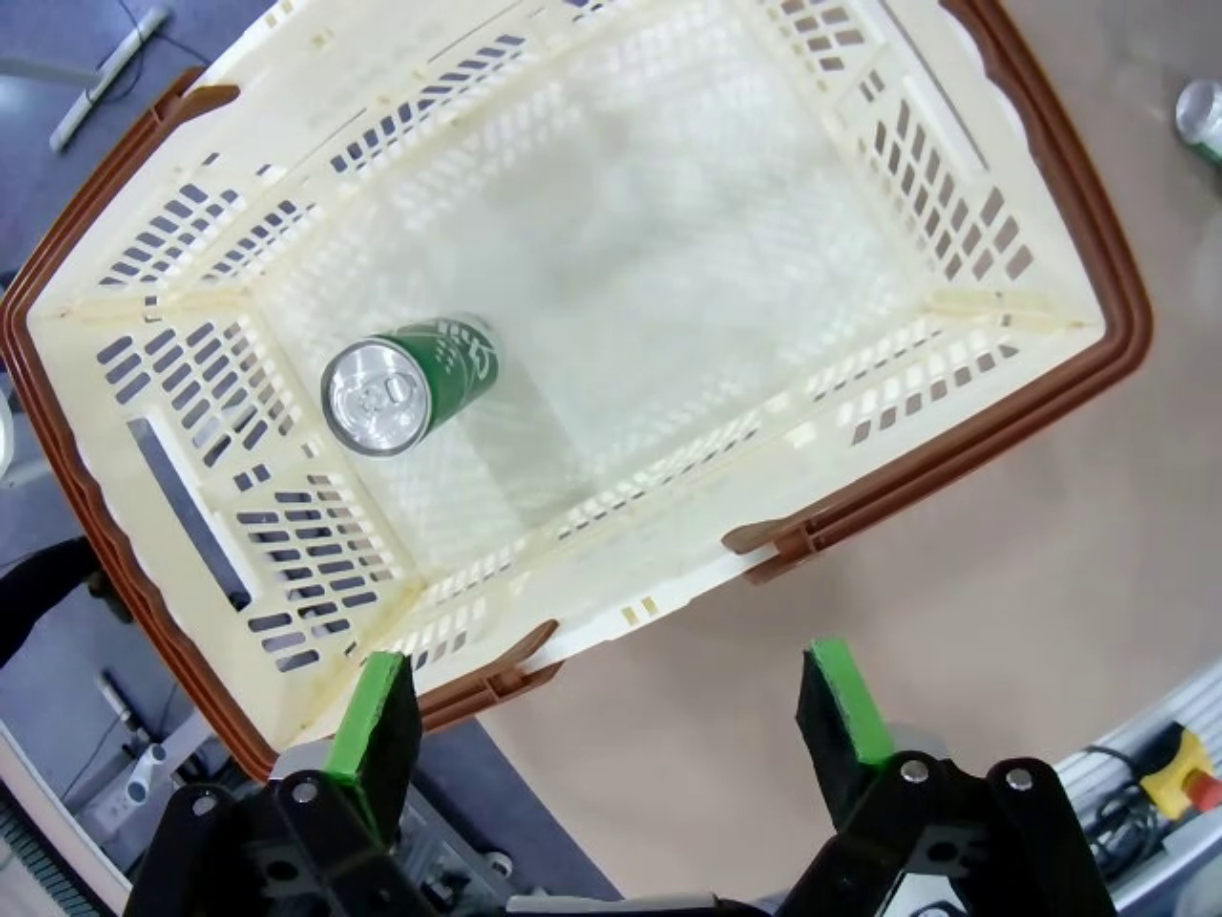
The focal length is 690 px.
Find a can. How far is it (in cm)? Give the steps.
Pixel: (392, 386)
Edges: (386, 334), (434, 429)
Size in pixels = sqrt((434 - 386)^2 + (429 - 334)^2) = 106 px
Physical size: about 4.5 cm
Distance = focal length * physical size / size in pixels = 690 * 4.5 / 106 = 29.3 cm
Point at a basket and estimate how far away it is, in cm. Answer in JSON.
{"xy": [791, 256], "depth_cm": 36.5}
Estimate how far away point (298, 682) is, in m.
0.298
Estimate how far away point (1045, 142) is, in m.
0.158
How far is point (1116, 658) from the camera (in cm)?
40.0
